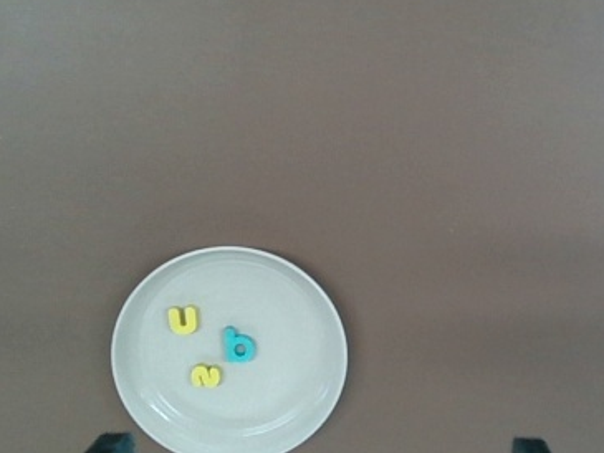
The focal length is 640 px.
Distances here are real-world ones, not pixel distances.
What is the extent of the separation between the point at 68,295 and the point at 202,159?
16.8 cm

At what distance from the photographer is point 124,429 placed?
1.968 ft

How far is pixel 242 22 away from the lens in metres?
0.53

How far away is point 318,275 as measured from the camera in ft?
1.85

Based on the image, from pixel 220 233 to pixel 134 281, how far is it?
86mm

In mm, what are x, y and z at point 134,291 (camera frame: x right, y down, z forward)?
(-136, 53, 543)

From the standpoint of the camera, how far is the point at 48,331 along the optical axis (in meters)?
0.58

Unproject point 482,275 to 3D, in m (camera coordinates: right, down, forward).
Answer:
(0.161, 0.043, 0.557)

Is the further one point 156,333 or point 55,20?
point 156,333

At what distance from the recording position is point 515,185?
541mm

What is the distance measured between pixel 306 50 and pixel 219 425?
33.9cm

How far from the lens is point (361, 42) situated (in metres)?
0.52

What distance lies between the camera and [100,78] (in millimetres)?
540

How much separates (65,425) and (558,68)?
0.54m

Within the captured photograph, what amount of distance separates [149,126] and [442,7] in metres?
0.26

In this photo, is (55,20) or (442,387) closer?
(55,20)

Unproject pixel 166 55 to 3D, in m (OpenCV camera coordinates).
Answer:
(-0.109, -0.140, 0.534)

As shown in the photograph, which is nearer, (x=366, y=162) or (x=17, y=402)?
(x=366, y=162)

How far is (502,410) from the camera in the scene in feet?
1.91

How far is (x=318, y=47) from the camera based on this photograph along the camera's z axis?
527mm

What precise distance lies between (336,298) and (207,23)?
10.03 inches
